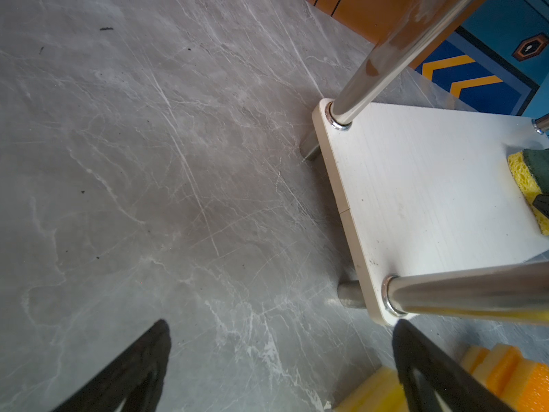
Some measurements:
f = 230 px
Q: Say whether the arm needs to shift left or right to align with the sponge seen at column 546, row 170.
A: right
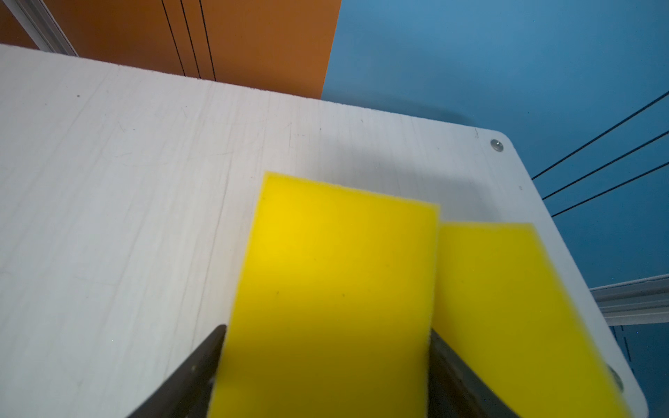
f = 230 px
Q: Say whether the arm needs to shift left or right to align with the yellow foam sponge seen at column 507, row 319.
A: right
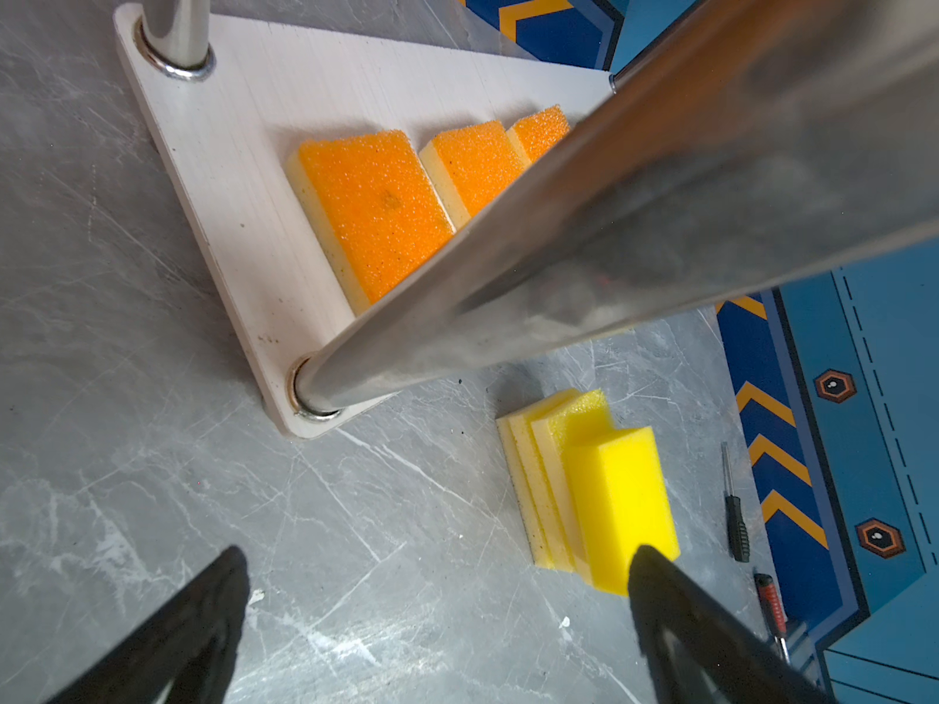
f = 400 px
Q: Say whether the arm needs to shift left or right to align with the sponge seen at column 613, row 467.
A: right
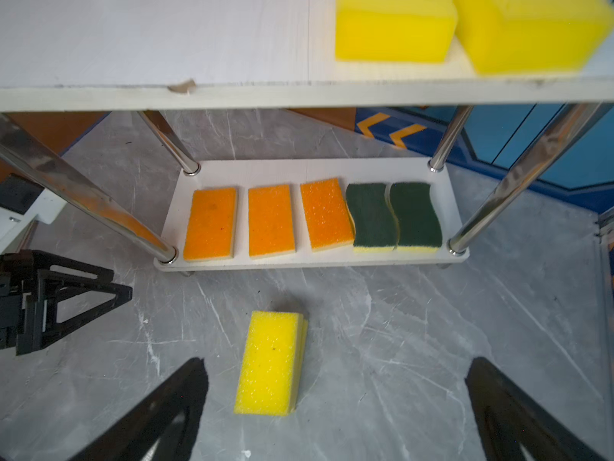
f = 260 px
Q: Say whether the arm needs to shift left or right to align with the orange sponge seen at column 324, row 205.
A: left
